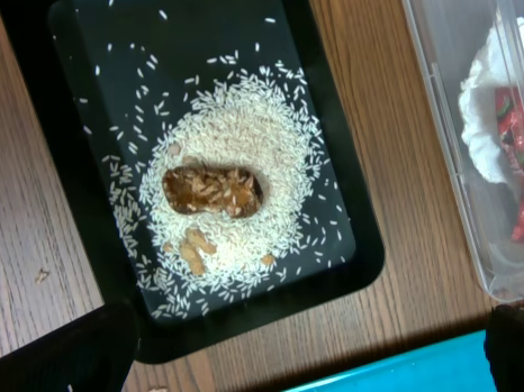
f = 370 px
fingers to the black tray at <38, 10> how far
29.0 centimetres
